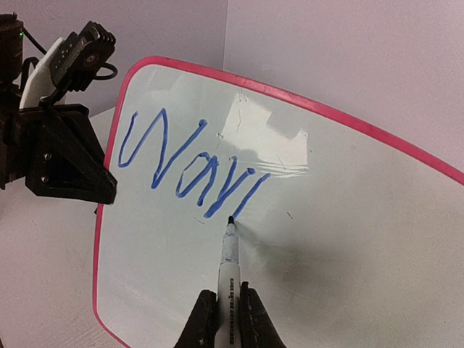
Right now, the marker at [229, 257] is 22 millimeters from the gripper tips.
